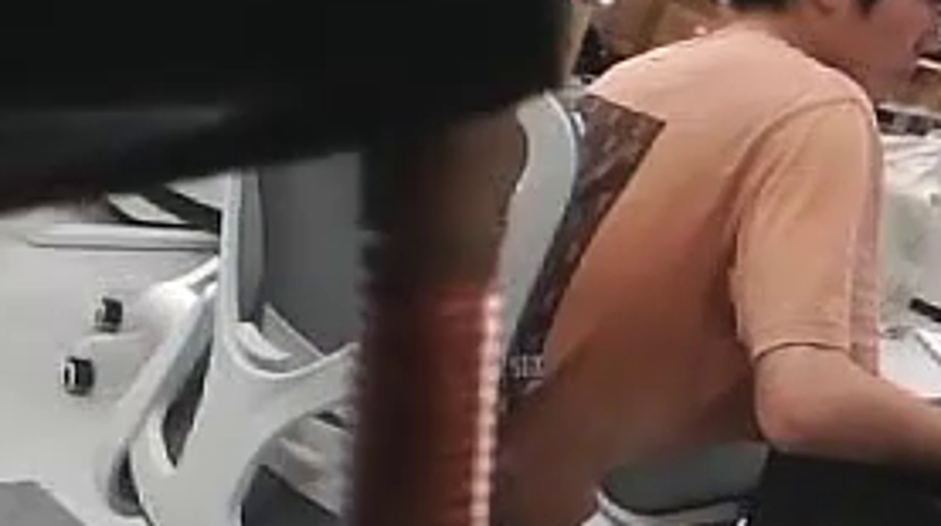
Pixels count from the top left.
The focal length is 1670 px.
Q: Quick check: width of the sleeve at (810,198)?
A: 0.12 meters wide.
Q: Depth of the sleeve at (810,198) from the viewer?
A: 1.41 meters or so.
